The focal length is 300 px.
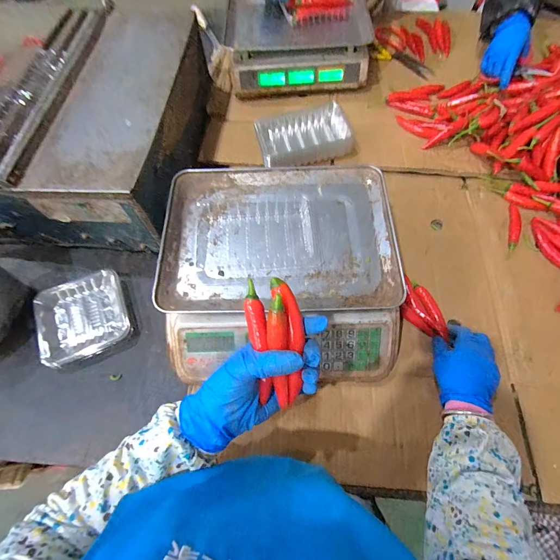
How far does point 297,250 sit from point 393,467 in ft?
1.08

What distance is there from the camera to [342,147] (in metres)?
0.61

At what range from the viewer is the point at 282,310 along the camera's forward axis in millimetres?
283

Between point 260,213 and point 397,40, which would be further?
point 397,40

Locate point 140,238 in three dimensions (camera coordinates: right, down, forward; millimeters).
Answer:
(-237, -70, 515)

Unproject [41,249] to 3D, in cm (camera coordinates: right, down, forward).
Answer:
(-45.3, -5.7, 57.4)

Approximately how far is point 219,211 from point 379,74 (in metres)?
0.62

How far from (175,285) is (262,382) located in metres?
0.20

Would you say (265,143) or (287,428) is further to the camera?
(265,143)

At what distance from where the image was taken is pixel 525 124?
0.57m

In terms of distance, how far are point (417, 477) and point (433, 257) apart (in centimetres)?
34.9

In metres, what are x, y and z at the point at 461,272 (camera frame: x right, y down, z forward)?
(0.321, -0.014, 0.534)

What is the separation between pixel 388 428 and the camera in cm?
43.5

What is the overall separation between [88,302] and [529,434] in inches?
27.87

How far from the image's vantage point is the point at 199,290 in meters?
0.42

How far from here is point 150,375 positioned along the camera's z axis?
0.48m

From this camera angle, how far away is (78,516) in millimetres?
266

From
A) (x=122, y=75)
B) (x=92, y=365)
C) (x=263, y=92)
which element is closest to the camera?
(x=92, y=365)

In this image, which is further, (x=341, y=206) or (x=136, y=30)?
(x=136, y=30)

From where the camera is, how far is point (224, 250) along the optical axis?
1.440 feet

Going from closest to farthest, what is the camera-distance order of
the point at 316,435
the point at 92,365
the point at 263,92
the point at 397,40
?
the point at 316,435 → the point at 92,365 → the point at 263,92 → the point at 397,40

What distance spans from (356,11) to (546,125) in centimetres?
46.9

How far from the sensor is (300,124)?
2.111ft
